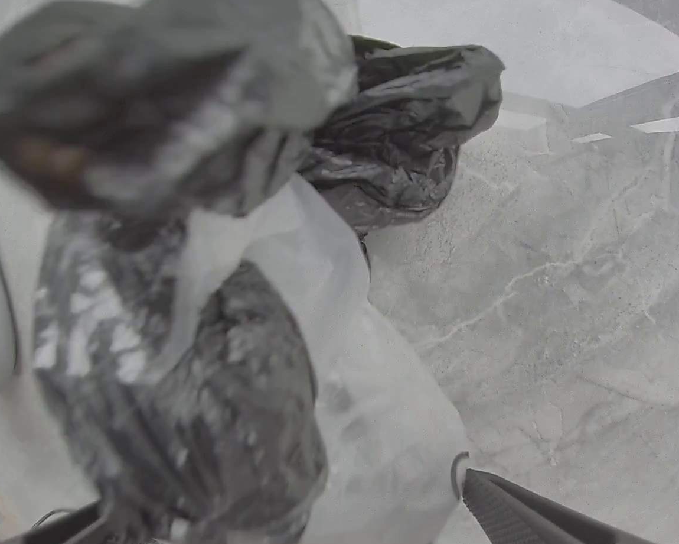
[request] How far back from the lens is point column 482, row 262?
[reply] approx. 4.0 inches
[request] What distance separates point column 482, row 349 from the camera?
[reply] approx. 4.3 inches
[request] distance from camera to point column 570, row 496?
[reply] approx. 4.6 inches
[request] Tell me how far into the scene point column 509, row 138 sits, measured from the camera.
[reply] approx. 3.6 inches
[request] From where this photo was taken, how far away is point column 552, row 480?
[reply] approx. 4.6 inches
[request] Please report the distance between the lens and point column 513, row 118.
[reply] approx. 3.5 inches
